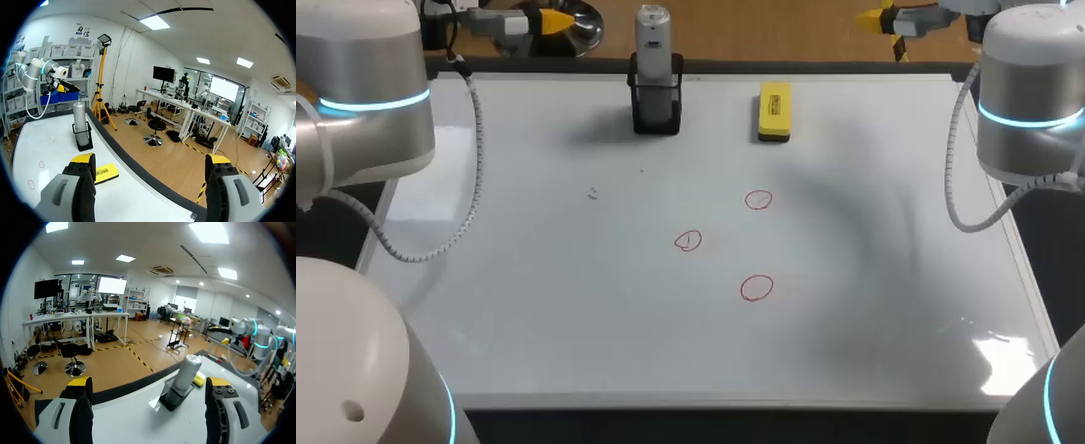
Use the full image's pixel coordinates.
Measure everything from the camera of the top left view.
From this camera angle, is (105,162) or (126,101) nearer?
(105,162)

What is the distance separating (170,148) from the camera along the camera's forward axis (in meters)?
1.667

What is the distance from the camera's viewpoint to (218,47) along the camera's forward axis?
193.7 cm

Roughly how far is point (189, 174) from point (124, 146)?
1.119 metres

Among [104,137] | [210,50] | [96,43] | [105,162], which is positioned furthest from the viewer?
[210,50]

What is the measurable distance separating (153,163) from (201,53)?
409.7 centimetres

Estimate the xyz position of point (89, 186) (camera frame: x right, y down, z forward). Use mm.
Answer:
(-47, 56, 47)

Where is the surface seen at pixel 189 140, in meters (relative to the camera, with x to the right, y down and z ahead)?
(0.891, 0.614, 2.025)

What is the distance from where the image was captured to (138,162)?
4.132 feet

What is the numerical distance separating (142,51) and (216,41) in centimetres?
244.1

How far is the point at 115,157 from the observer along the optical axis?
0.350m

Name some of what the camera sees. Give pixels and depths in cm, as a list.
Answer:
- probe (80, 118): 28.6 cm

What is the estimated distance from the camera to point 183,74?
5494 mm

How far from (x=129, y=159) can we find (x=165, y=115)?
116.66 inches

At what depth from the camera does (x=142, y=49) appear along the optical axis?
9.203 ft

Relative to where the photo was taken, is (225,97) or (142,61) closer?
(225,97)

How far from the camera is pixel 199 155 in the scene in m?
1.565

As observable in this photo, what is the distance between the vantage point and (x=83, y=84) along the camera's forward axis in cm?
189.9
